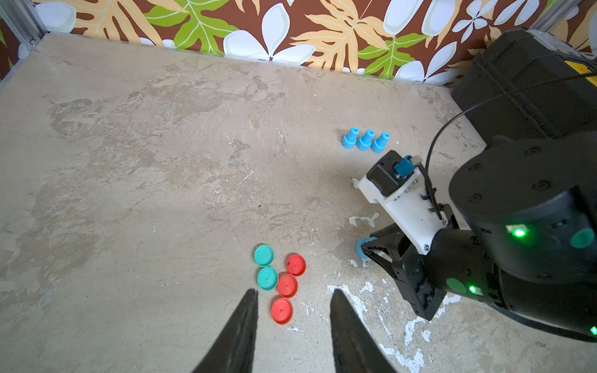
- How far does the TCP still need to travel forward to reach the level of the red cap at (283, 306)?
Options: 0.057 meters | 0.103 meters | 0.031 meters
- 0.103 meters
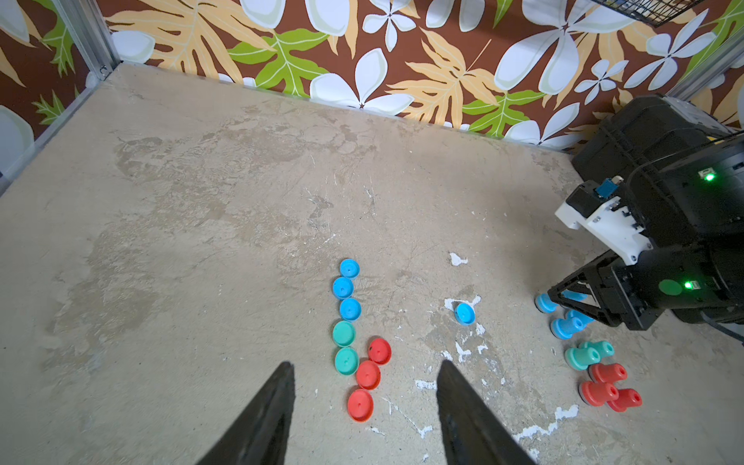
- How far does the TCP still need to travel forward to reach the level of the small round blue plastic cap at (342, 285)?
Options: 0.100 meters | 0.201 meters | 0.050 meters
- 0.201 meters
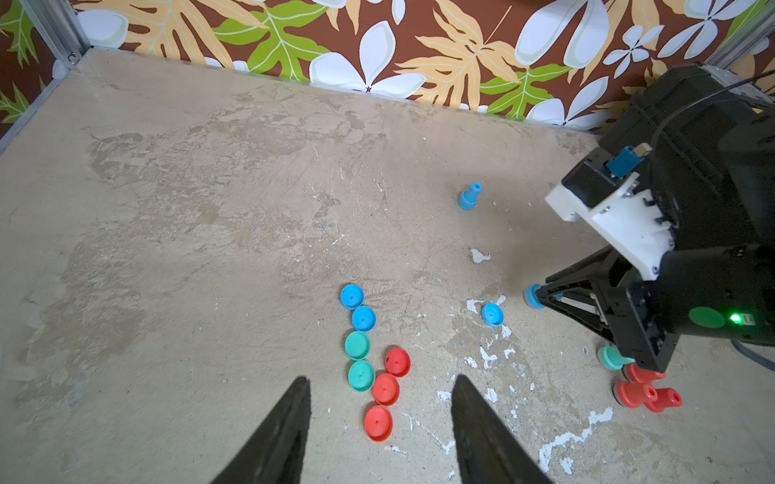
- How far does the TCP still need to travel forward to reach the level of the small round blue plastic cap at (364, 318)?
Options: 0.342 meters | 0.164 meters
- 0.164 meters
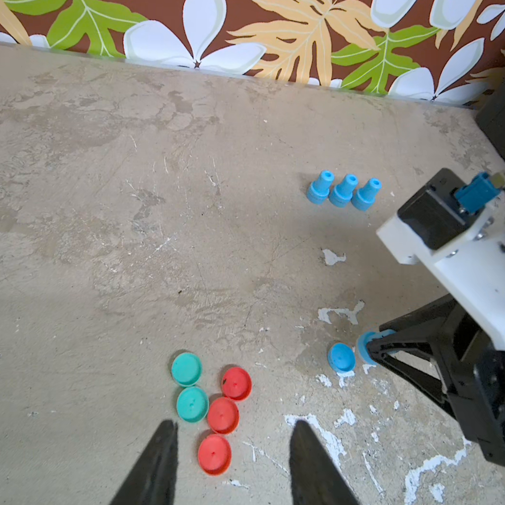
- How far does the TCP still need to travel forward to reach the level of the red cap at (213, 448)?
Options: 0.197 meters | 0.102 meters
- 0.102 meters
